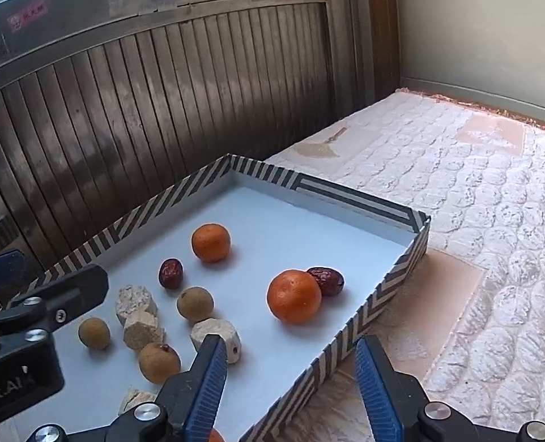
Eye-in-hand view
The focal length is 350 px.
3D dist point (422, 39) to point (477, 17) (cm): 15.3
real distance point (192, 247) to point (271, 62) (cm): 40.2
nearer the camera, point (192, 247) or point (477, 17): point (192, 247)
point (422, 39) range from camera (cm): 70.1
point (437, 69) ↔ point (400, 296) distance (cm): 71.4
nearer of point (242, 91) and point (400, 296): point (400, 296)
